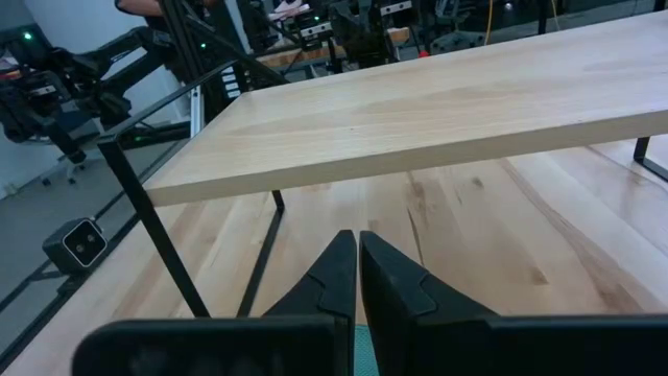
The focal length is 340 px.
Question: Give the depth of pixel (421, 263) relative to the camera. In centimetres, please. Don't use digits.
Answer: thirty centimetres

Question: Find the distance between pixel (204, 180) and the camera. In centimetres, please. Don't use digits.
Answer: eighteen centimetres

Question: Can you measure pixel (426, 204) to pixel (421, 263) (centimetres)? Don't use digits.
Answer: nine centimetres

